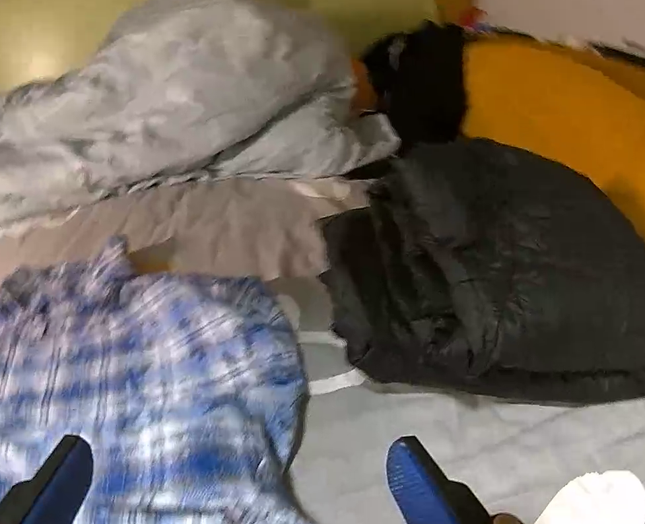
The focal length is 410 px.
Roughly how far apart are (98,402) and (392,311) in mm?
227

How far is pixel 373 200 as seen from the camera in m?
0.325

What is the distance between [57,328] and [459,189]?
38.5 cm

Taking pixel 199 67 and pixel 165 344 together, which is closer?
pixel 165 344

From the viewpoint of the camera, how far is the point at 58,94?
59.7cm

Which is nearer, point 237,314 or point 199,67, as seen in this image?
point 237,314

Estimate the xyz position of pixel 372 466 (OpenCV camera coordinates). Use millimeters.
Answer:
(34, 120, 220)

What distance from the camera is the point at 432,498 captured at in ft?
0.269

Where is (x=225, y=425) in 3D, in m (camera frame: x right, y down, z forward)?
(-0.058, 0.101, 0.230)

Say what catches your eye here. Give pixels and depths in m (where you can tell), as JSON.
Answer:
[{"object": "orange cushion", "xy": [574, 133]}, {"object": "folded dark jacket", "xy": [494, 292], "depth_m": 0.220}]

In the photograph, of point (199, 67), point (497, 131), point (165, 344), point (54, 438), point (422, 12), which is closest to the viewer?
point (54, 438)

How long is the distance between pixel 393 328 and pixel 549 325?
0.326 feet

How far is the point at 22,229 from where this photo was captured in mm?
559

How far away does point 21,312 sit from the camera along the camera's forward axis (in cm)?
36.5

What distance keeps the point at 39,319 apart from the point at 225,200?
1.014ft

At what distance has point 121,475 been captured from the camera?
204 millimetres

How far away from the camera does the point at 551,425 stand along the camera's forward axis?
0.230 metres

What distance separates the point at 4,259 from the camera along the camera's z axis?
0.494 meters
